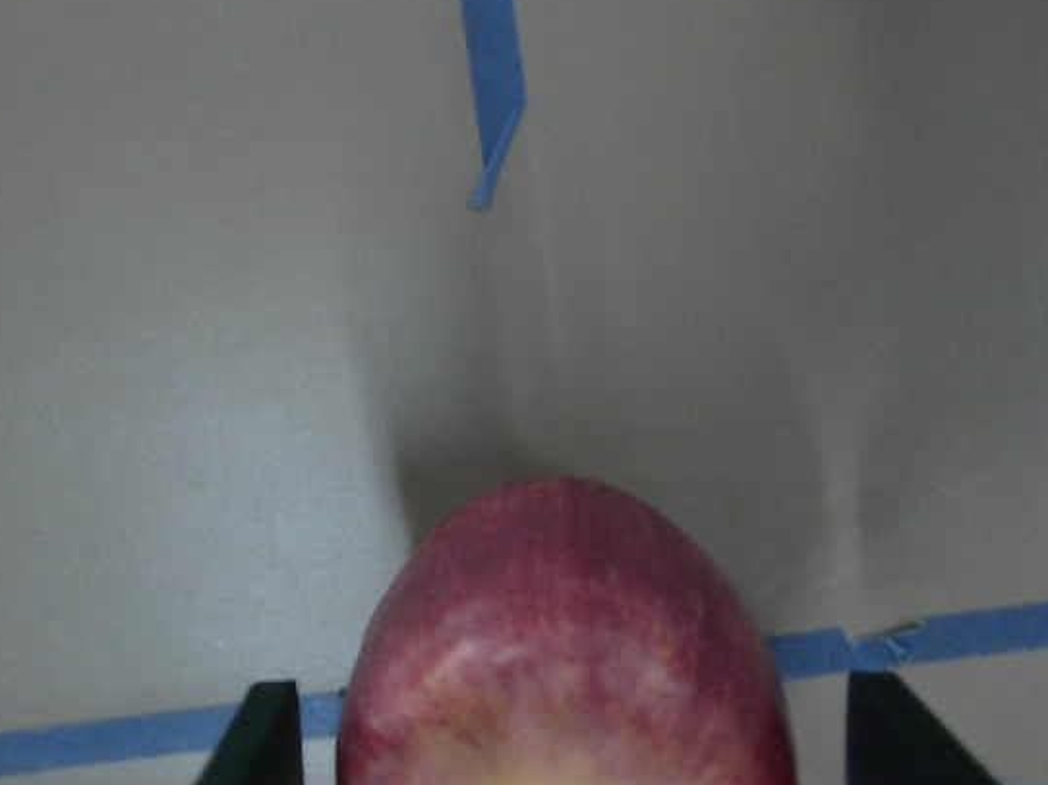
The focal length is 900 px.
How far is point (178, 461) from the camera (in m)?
0.184
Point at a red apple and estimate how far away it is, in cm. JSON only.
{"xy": [567, 677], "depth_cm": 11.9}
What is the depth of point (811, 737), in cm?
18.6
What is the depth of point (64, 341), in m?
0.181
